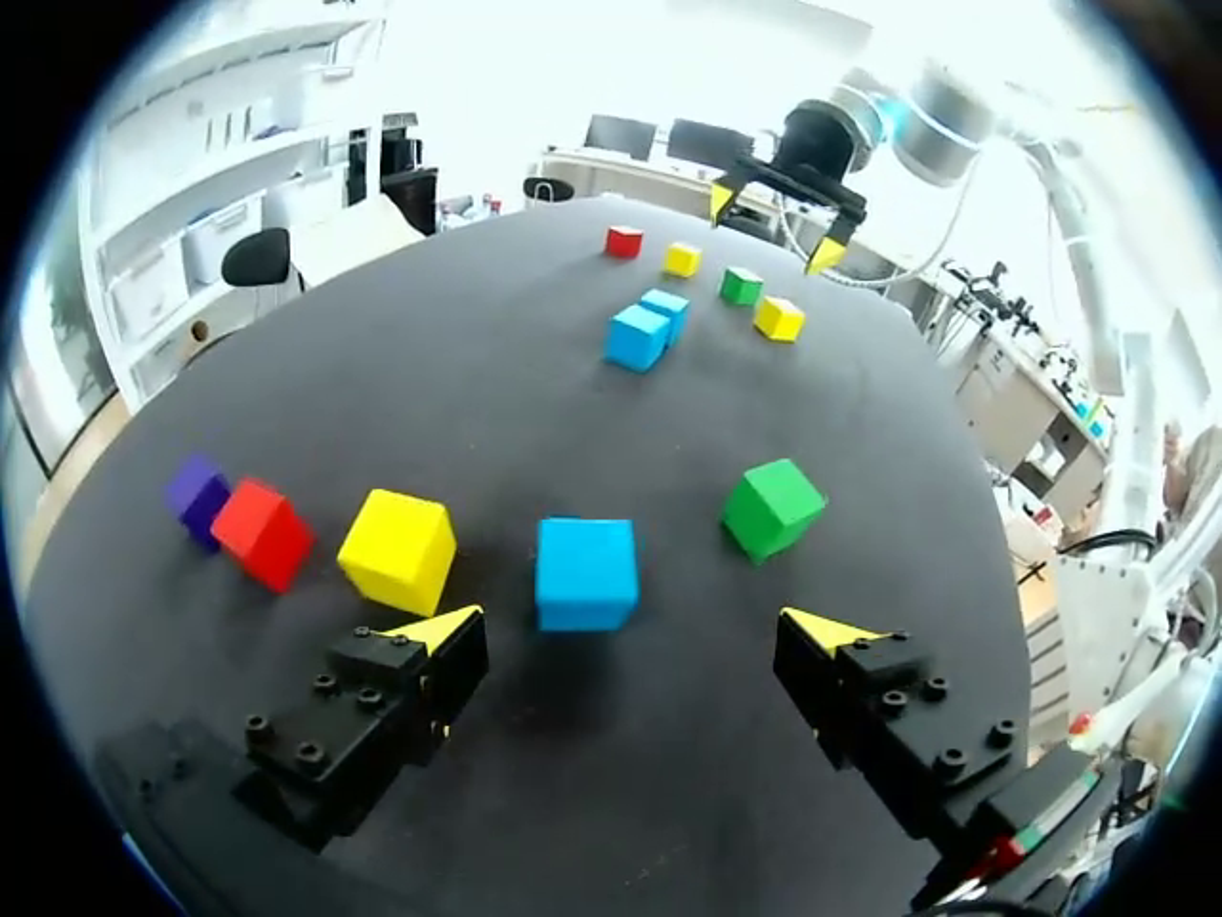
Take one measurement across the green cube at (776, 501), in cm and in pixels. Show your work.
True span ≈ 4.4 cm
Endpoints: (733, 541), (806, 475)
Span in pixels = sqrt((806 - 733)^2 + (541 - 475)^2) = 98 px
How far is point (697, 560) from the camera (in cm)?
16.6
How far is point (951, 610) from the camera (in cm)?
16.6
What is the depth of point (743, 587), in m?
0.160
